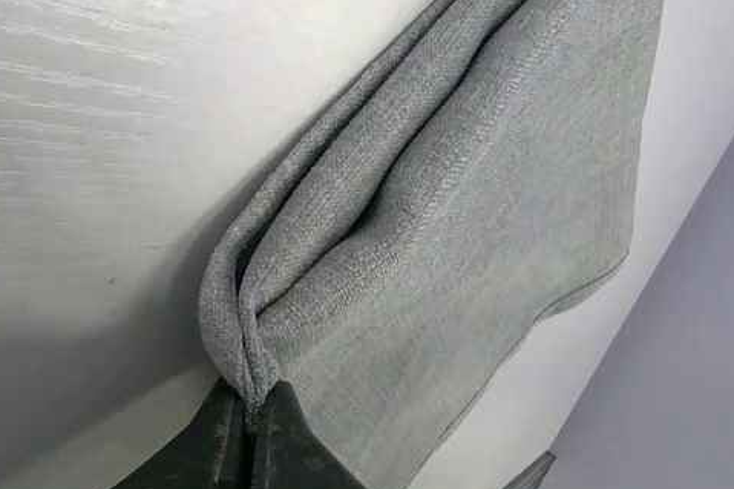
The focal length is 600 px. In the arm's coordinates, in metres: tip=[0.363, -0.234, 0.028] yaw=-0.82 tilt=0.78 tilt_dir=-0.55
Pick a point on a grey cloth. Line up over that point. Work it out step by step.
Grey cloth: at (498, 85)
Where the gripper would land: (213, 354)
Error right in the image: about 0.089 m
Error up in the image: about 0.054 m
Image right, in the arm's axes = (cos(yaw), sin(yaw)) = (cos(-0.82), sin(-0.82)) = (0.682, -0.731)
Image up, in the arm's axes = (-sin(yaw), cos(yaw)) = (0.731, 0.682)
Move = error right * image right + error up * image up = 0.089 * (0.682, -0.731) + 0.054 * (0.731, 0.682) = (0.100, -0.028) m
Target = tip + move = (0.363, -0.234) + (0.100, -0.028) = (0.463, -0.262) m
Length of the move = sqrt(0.100^2 + (-0.028)^2) = 0.104 m
Lined up already (within 0.02 m)? 0.104 >= 0.02, so no
